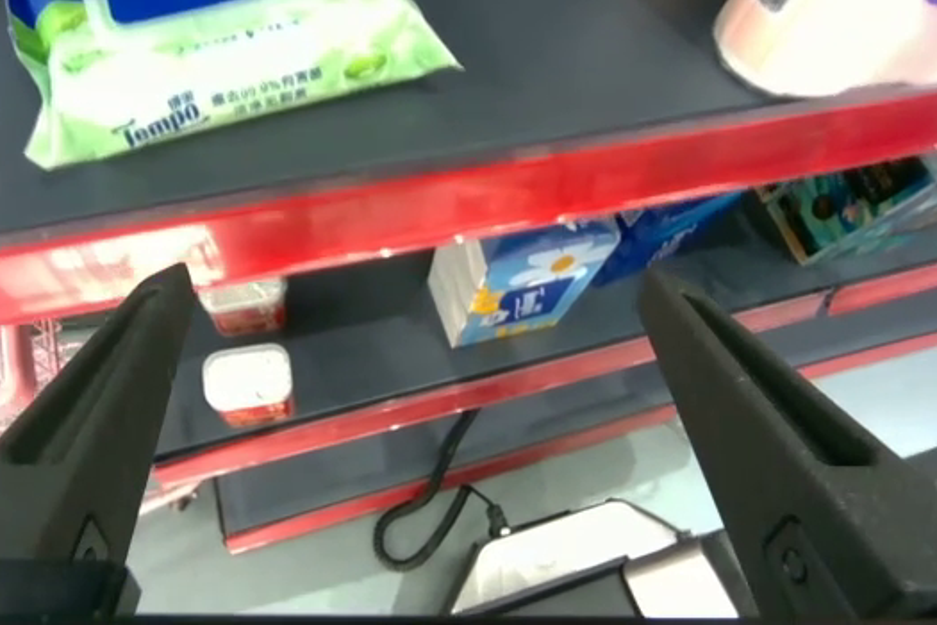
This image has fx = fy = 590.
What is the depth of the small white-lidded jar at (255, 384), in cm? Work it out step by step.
Physical size: about 8.7 cm
Opposite edges: (204, 393), (292, 378)
Size in the image = sqrt((292 - 204)^2 + (393 - 378)^2) = 89 px
Distance from the camera = focal length * physical size / size in the image = 590 * 8.7 / 89 = 57.7 cm
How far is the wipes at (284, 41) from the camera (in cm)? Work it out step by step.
Physical size: about 18.2 cm
Opposite edges: (31, 75), (427, 22)
Size in the image = sqrt((427 - 31)^2 + (75 - 22)^2) = 400 px
Distance from the camera = focal length * physical size / size in the image = 590 * 18.2 / 400 = 26.8 cm
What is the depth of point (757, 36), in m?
0.32
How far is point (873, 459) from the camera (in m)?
0.08
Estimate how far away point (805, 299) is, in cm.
77.8
